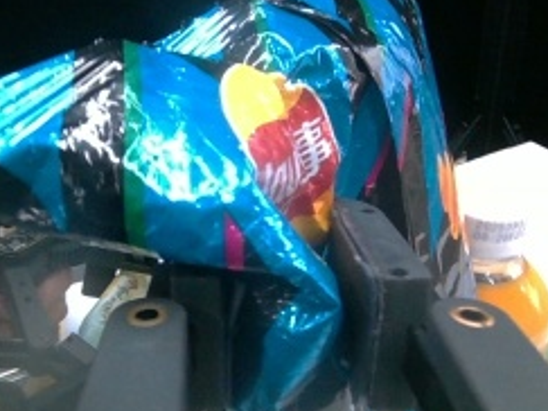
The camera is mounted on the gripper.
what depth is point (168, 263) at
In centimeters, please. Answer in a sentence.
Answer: Point (168, 263) lies at roughly 8.3 centimeters from the camera.
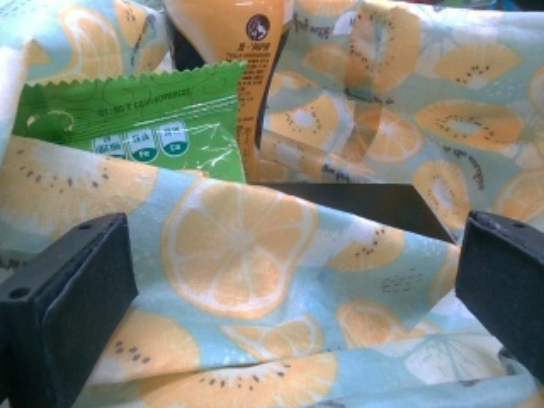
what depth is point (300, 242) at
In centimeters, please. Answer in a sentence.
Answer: Point (300, 242) lies at roughly 10.4 centimeters from the camera.
